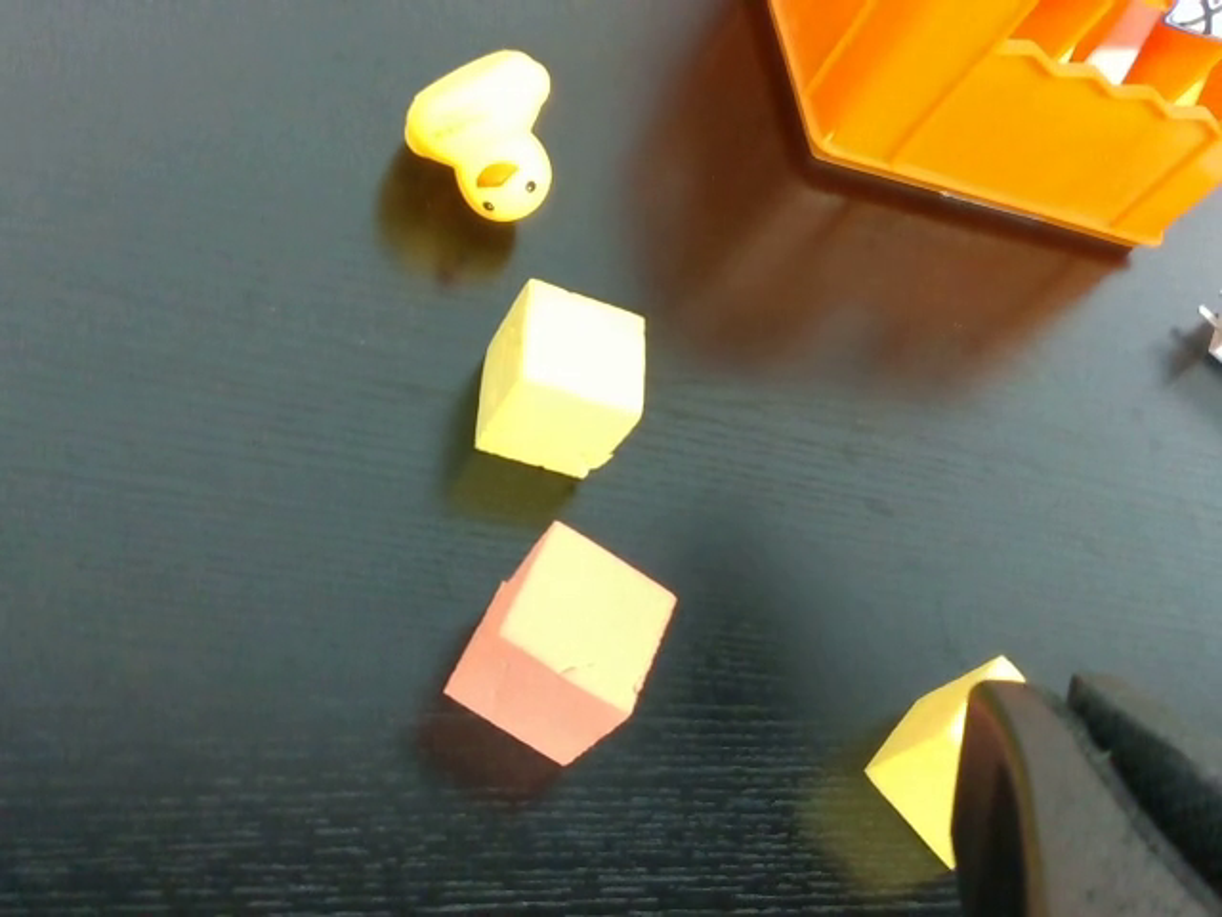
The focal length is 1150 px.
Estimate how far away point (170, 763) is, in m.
0.25
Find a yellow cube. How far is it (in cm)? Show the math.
Pixel: (562, 386)
Edge pixels: (540, 465), (589, 299)
Size in pixels = sqrt((589 - 540)^2 + (465 - 299)^2) = 173 px
True size ≈ 5.0 cm
Distance = focal length * true size / size in pixels = 1150 * 5.0 / 173 = 33.2 cm
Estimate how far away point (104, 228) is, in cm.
31.7
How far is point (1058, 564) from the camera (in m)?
0.42
